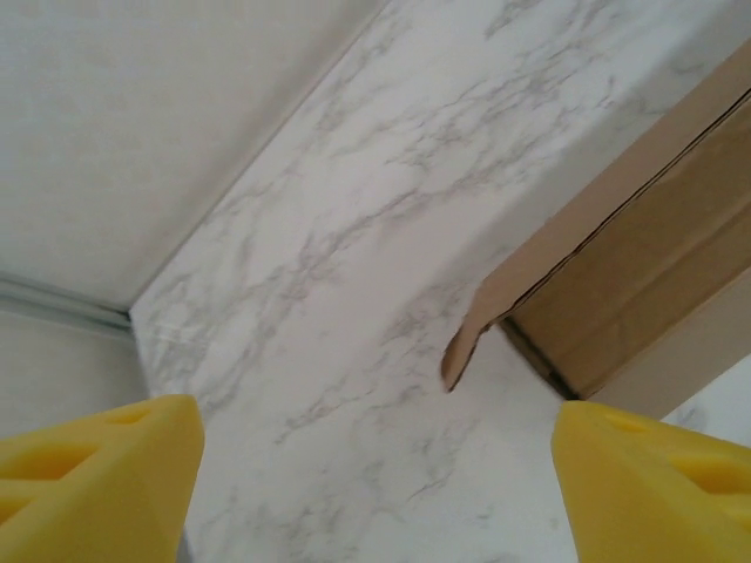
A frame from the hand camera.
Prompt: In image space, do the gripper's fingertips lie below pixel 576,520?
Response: no

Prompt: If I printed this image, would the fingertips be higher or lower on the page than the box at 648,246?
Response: lower

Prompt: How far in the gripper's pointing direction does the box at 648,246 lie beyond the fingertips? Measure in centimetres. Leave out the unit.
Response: 7

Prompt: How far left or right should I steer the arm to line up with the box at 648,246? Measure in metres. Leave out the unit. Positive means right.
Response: +0.09

